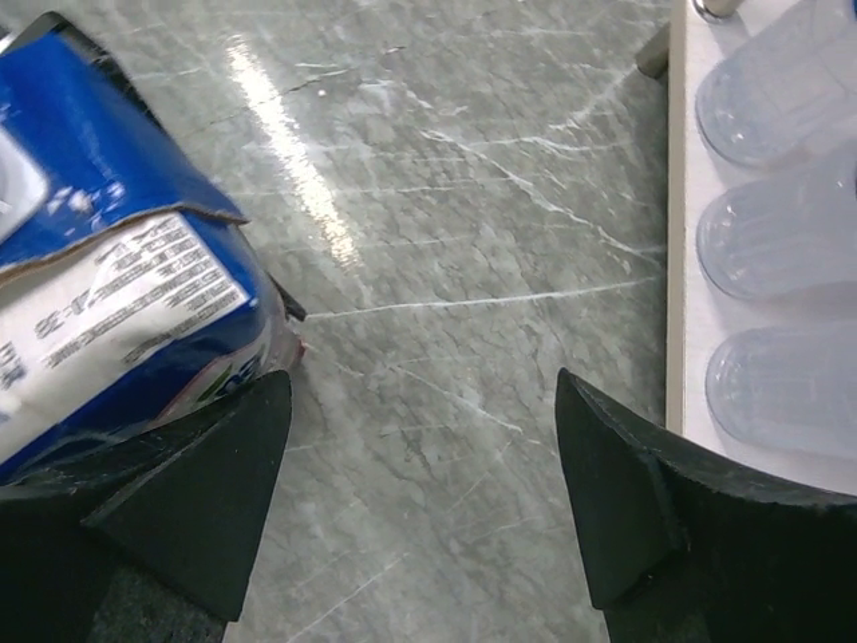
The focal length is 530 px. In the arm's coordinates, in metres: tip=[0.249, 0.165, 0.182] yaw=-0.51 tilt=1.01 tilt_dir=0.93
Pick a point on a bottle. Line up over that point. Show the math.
Bottle: pixel (786, 86)
Going straight down, the gripper lands at: (374, 383)
Offset right in the image ≈ 0.192 m
Offset up in the image ≈ 0.145 m
Image right, in the arm's axes = (cos(yaw), sin(yaw)) = (cos(-0.51), sin(-0.51)) = (0.873, -0.488)
Image up, in the arm's axes = (-sin(yaw), cos(yaw)) = (0.488, 0.873)
Move = offset right * image right + offset up * image up = 0.192 * (0.873, -0.488) + 0.145 * (0.488, 0.873) = (0.238, 0.033) m
New position = tip + move = (0.249, 0.165) + (0.238, 0.033) = (0.487, 0.198) m
Length of the move = sqrt(0.238^2 + 0.033^2) = 0.240 m
Lined up already (within 0.02 m)? 0.240 >= 0.02, so no
